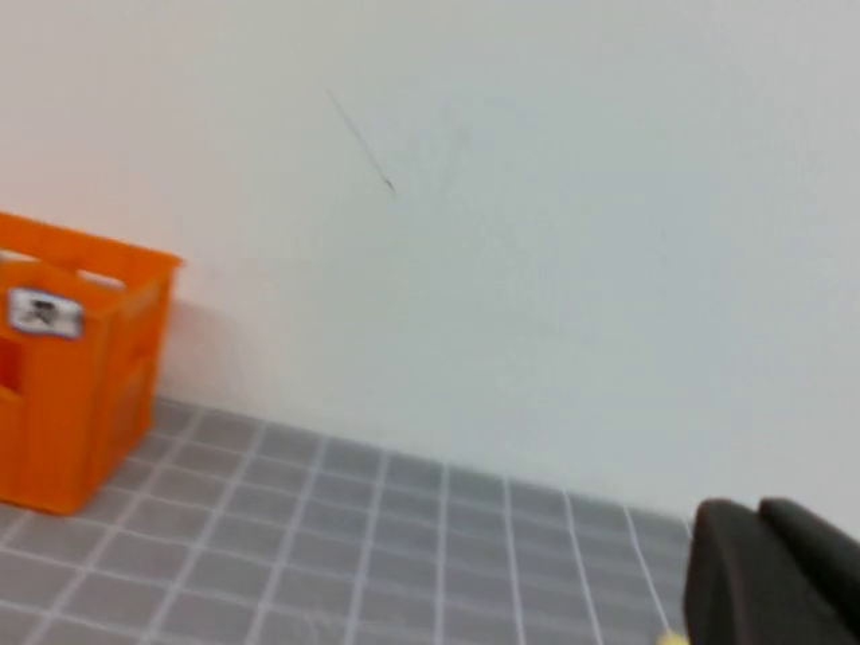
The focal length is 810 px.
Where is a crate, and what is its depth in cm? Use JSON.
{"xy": [67, 390], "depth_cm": 44.4}
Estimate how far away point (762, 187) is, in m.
0.564
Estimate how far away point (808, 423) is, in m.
0.619
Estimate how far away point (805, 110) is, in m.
0.549
